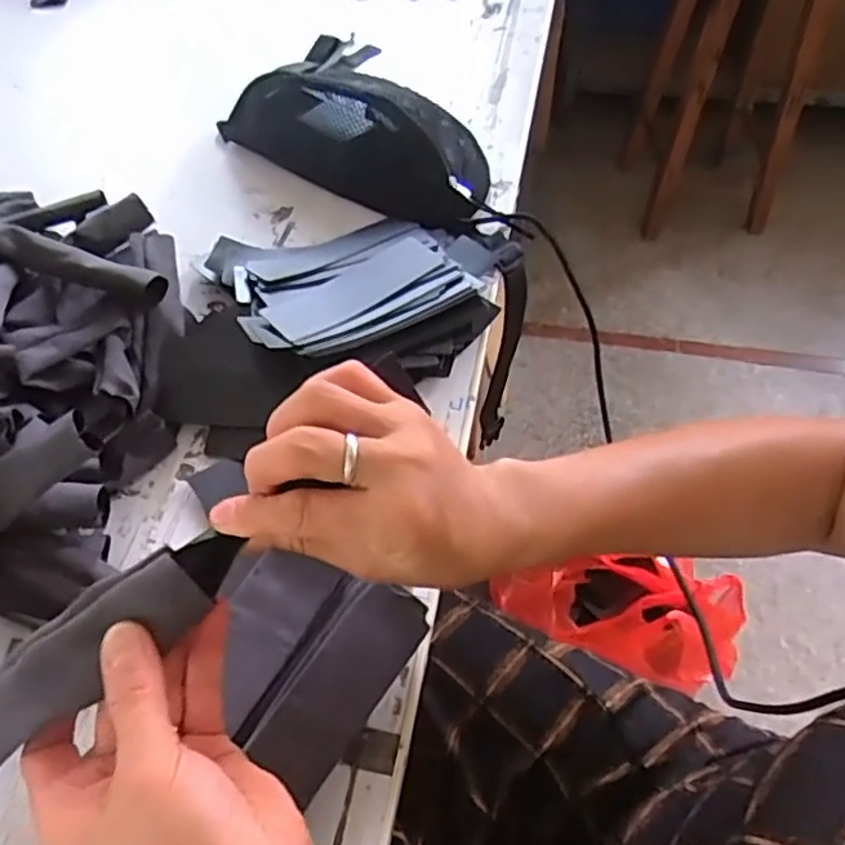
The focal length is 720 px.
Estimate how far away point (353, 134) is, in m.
0.662
